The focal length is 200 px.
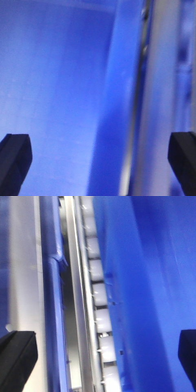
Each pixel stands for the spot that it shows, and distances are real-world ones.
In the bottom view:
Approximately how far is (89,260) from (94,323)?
9.4cm

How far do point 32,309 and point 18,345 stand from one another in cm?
13.9

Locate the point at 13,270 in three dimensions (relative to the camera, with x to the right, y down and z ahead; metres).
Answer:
(-0.099, -0.028, 0.242)

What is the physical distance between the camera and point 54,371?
0.228 metres

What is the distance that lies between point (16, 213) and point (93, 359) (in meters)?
0.213

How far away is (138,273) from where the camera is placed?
119 millimetres

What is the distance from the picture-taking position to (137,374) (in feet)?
0.336

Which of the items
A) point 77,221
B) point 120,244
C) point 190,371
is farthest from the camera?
point 77,221

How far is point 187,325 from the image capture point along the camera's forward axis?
0.254 m

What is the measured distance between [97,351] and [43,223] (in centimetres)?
18.6

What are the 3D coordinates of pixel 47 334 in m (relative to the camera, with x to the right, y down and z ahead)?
(-0.057, 0.046, 0.236)

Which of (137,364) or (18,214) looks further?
(18,214)

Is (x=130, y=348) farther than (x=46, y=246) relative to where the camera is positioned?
No

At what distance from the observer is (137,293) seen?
0.380 feet

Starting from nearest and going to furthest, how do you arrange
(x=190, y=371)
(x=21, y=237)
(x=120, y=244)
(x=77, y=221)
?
(x=190, y=371) → (x=120, y=244) → (x=21, y=237) → (x=77, y=221)

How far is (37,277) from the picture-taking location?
0.792ft

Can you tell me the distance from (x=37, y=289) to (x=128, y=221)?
0.146m

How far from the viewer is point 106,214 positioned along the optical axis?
15.8 cm

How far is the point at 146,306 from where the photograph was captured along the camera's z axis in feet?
0.369

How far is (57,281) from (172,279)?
15.3 cm

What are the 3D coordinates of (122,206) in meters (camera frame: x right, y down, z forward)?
(0.017, -0.061, 0.137)

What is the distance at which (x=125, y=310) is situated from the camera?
11.5 centimetres

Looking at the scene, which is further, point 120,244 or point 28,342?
point 120,244
